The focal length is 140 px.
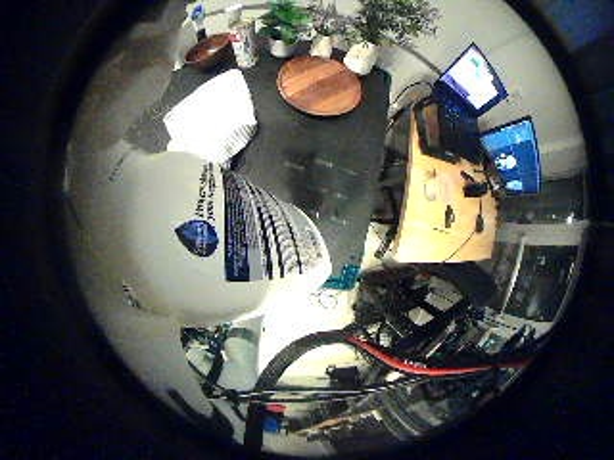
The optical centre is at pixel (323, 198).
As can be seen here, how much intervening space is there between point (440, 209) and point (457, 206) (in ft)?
0.544

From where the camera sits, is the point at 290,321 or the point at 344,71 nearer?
the point at 344,71

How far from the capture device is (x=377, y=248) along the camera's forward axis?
1303 millimetres

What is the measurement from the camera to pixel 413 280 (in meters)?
1.101

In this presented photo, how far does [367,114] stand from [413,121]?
0.247 m

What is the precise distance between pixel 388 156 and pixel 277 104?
1.107 meters

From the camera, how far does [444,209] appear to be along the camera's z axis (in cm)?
52.3

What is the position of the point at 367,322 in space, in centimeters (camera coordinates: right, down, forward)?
(36.4, 115.5, 97.7)

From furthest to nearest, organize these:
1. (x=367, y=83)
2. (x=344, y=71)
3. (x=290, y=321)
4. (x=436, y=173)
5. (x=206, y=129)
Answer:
(x=290, y=321) → (x=436, y=173) → (x=367, y=83) → (x=344, y=71) → (x=206, y=129)

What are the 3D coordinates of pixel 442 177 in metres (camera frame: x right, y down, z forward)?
(0.450, -0.065, 0.464)

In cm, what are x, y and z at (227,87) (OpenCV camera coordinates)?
(-30.9, -33.2, 32.0)

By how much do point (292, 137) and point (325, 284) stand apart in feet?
1.421

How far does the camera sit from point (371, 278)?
3.694 ft

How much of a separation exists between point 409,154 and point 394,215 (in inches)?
35.83

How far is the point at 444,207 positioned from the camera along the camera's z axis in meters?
0.526

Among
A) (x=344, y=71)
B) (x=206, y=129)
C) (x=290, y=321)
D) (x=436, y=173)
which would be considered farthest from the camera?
(x=290, y=321)

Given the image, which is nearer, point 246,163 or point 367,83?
point 246,163

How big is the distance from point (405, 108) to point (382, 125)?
14.3cm

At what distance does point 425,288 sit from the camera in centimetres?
114.4

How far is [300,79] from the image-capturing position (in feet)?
1.167

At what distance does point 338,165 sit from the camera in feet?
1.326

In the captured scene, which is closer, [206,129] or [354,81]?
[206,129]

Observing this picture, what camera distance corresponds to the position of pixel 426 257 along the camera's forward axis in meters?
0.483
